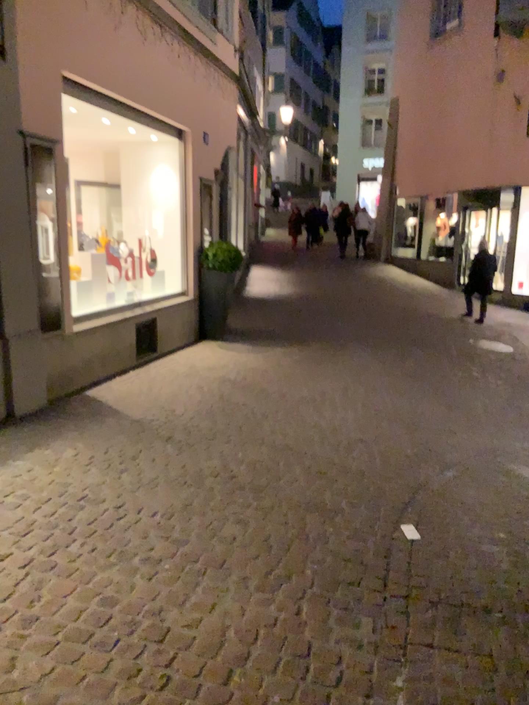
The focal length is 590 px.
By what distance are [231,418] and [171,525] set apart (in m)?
1.98

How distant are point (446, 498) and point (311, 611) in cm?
166

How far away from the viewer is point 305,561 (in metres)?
2.69

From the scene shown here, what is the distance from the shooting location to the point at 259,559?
267 centimetres

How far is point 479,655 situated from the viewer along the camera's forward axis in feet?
6.91

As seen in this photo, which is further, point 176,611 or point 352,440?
point 352,440

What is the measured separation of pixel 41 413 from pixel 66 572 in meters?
2.25

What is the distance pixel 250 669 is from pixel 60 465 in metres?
2.00

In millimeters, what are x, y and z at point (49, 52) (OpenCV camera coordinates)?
(-1669, -2283, 4598)

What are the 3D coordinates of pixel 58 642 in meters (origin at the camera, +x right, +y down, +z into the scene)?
(-0.70, 1.01, 2.00)

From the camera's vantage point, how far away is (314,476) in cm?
383

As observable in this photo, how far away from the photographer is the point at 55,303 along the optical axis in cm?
470

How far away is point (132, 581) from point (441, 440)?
10.8 feet

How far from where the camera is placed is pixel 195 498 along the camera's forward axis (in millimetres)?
3281

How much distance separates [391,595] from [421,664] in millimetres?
418

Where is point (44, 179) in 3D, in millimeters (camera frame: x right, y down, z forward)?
(-1674, -1265, 4496)

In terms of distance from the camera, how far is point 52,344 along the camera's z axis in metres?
4.62

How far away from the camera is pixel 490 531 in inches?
125

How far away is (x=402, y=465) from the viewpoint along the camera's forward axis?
4.25 m
